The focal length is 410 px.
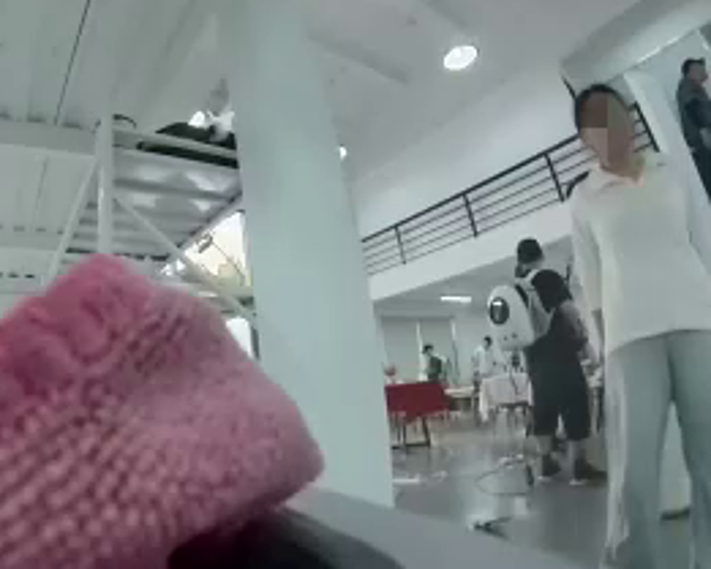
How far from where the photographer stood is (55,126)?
6.393 ft

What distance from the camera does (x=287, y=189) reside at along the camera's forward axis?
1.062 m

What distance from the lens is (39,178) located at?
243.8 centimetres

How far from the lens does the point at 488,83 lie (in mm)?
6529

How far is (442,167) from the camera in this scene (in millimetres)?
6908

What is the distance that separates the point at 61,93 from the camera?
68.82 inches

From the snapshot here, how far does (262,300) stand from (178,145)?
56.0 centimetres

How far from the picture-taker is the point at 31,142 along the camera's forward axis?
1819 millimetres

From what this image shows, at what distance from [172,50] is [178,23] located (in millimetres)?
185

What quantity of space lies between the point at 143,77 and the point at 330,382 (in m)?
1.934

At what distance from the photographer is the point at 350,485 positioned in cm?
97.8

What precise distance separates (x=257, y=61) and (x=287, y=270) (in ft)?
2.176

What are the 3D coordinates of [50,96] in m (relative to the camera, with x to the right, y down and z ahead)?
(-1.625, -1.105, 1.737)

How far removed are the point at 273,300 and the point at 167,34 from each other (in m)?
1.546

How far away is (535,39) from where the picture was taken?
6076 millimetres

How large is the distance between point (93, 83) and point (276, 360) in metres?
1.897

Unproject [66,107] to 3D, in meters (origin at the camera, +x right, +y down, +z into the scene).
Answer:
(-1.594, -1.073, 1.857)

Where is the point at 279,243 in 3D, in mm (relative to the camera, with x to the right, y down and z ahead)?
(-194, -107, 1076)

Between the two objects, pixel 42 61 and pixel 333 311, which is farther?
pixel 42 61
